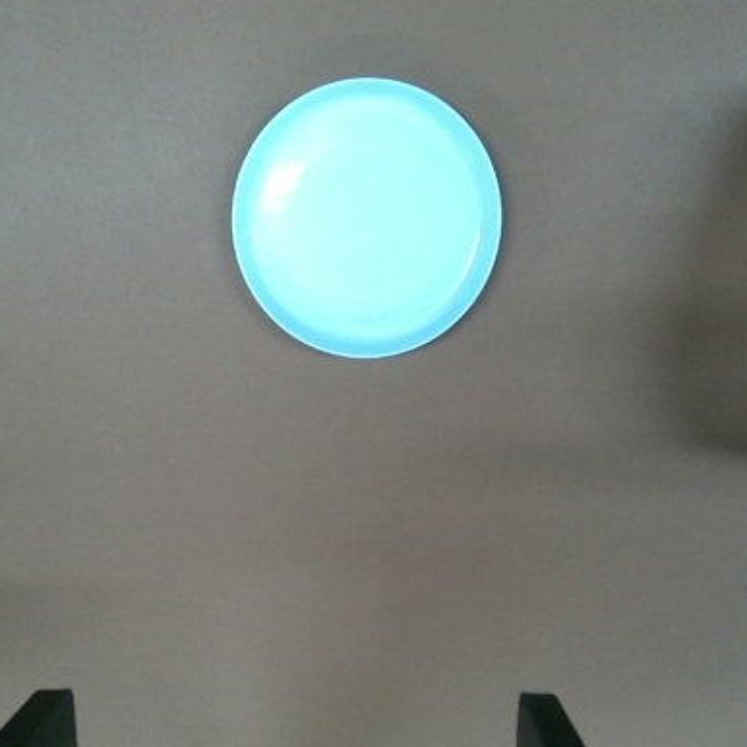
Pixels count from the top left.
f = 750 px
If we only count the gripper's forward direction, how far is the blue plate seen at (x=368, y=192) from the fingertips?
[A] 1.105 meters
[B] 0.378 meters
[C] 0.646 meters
B
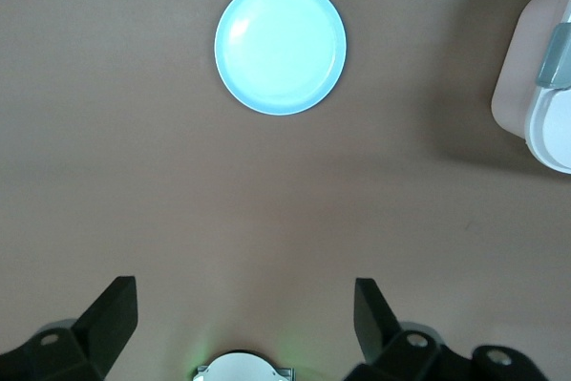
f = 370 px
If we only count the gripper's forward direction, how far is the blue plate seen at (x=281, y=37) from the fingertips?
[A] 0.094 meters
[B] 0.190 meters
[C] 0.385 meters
C
